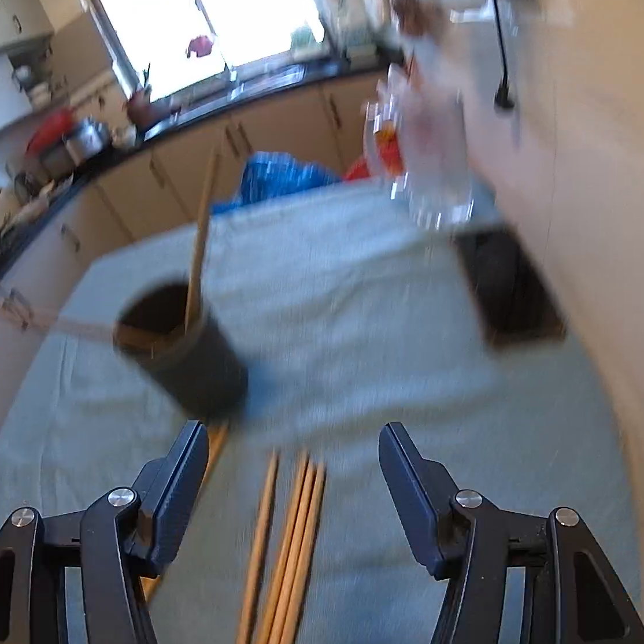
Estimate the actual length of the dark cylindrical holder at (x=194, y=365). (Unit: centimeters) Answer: 13 cm
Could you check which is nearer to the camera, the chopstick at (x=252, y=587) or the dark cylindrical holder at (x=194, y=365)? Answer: the chopstick
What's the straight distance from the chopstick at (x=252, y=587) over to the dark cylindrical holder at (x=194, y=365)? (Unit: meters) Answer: 0.16 m
